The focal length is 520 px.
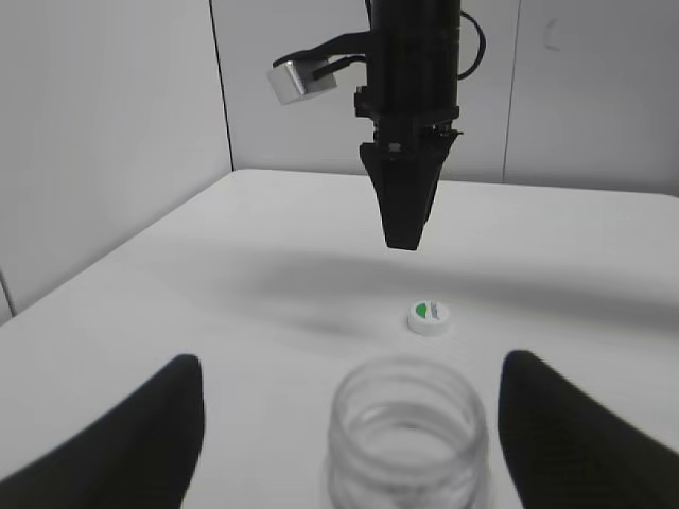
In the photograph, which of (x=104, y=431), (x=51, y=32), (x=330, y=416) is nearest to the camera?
(x=104, y=431)

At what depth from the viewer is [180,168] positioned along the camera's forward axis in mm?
675

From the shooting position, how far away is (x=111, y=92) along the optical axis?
1.812ft

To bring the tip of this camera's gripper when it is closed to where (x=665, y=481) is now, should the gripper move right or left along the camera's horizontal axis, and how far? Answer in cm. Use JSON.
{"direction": "right", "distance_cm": 4.1}

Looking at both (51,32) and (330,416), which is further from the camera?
(51,32)

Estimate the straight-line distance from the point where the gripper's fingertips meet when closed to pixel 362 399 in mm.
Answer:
226

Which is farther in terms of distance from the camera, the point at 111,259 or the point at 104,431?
the point at 111,259

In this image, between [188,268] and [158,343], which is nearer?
[158,343]

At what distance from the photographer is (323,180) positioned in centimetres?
70.5

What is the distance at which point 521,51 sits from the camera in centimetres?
62.2

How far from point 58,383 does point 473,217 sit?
417mm

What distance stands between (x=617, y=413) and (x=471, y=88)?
450mm

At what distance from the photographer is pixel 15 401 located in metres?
0.356

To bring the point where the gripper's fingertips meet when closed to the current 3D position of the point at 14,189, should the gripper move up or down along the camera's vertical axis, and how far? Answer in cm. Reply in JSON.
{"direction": "up", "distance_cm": 7.7}

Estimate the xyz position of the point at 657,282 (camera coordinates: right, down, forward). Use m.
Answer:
(0.263, 0.038, 0.436)

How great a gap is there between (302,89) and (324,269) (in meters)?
0.186

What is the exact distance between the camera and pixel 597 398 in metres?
0.326

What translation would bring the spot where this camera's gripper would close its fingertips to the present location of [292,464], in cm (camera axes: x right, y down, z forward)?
(-2.9, 9.3, 17.5)

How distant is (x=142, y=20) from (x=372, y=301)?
416 mm

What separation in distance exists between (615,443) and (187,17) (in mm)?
703

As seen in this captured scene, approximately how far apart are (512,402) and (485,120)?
60.6cm

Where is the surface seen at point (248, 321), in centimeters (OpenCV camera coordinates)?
(-7.3, 6.8, 42.1)

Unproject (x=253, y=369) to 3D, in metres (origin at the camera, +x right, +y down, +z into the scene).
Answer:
(-0.061, 0.093, 0.368)

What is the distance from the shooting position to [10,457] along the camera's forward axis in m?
0.313

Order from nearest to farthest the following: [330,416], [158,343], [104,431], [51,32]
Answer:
[104,431], [330,416], [158,343], [51,32]

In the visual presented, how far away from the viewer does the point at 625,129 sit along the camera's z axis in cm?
61.9

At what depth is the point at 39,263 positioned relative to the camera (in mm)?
486
